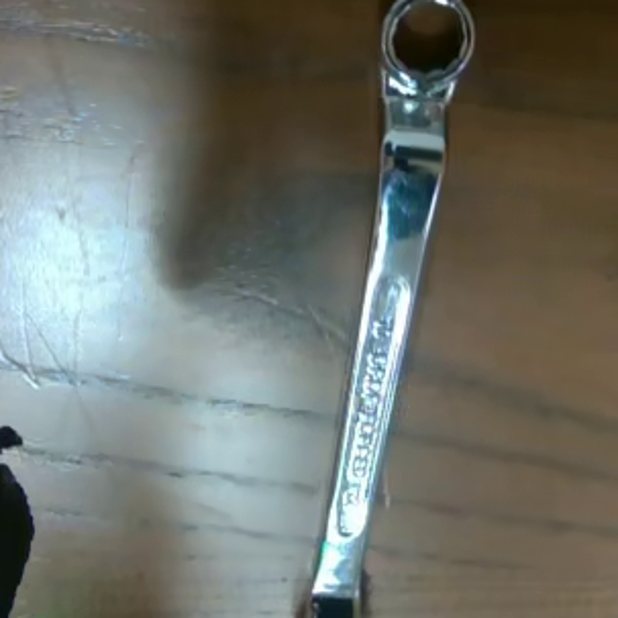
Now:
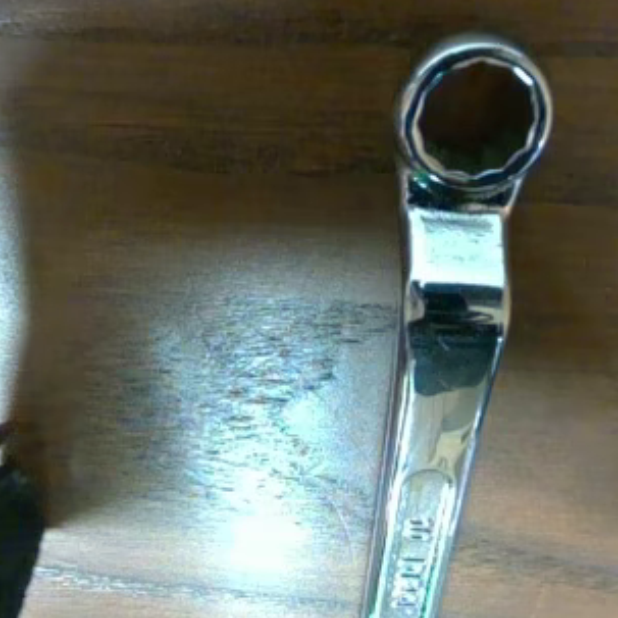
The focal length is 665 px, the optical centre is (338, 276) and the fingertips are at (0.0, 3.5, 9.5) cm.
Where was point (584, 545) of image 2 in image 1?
[500, 374]
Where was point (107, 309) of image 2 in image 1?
[175, 171]
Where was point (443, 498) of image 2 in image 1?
[401, 302]
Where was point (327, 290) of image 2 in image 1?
[328, 164]
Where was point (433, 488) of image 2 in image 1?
[395, 293]
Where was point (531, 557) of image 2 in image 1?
[462, 382]
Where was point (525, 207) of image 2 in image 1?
[457, 106]
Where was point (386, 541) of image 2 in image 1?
[361, 342]
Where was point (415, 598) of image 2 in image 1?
[379, 390]
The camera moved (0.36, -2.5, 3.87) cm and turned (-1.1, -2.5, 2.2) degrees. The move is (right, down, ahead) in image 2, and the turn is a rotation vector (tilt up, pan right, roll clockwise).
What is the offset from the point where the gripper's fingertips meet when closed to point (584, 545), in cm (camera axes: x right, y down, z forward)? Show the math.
In image 1: (500, 374)
Lens distortion: small
Without the rotation = (500, 374) rotated by (1.1, 2.5, -2.2) degrees = (534, 355)
Parallax in y = 355 - 545 = -190 px
Pixels from centre = 355 - 276 = 79 px
Depth = (focal length * move down - pixels from centre * move ahead) / parallax = (665 * (-2.5) - 79 * 3.87) / (-190) = (-1662.5 - 305.73) / (-190) = -1968.23 / (-190) = 10.4 cm
Right of the camera = (x - centre x) * depth / focal length = (584 - 338) * 10.4 / 665 = 3.8 cm
Down from the camera = (y - centre y) * depth / focal length = (545 - 276) * 10.4 / 665 = 4.2 cm
From the fingertips = (right, down, depth) - fingertips = (3.8, 4.2, 10.4) - (0.0, 3.5, 9.5) = (3.8, 0.7, 0.9) cm
Between the fingers? maybe
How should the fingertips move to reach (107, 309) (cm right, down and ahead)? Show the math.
In image 1: (175, 171)
Lens distortion: small
Without the rotation = (175, 171) rotated by (1.1, 2.5, -2.2) degrees = (201, 165)
Parallax in y = 165 - 309 = -144 px
Pixels from centre = 165 - 276 = -111 px
Depth = (focal length * move down - pixels from centre * move ahead) / parallax = (665 * (-2.5) - (-111) * 3.87) / (-144) = (-1662.5 - (-429.57)) / (-144) = -1232.93 / (-144) = 8.6 cm
Right of the camera = (x - centre x) * depth / focal length = (107 - 338) * 8.6 / 665 = -3.0 cm
Down from the camera = (y - centre y) * depth / focal length = (309 - 276) * 8.6 / 665 = 0.4 cm
From the fingertips = (right, down, depth) - fingertips = (-3.0, 0.4, 8.6) - (0.0, 3.5, 9.5) = (-3.0, -3.1, -0.9) cm
Between the fingers? no
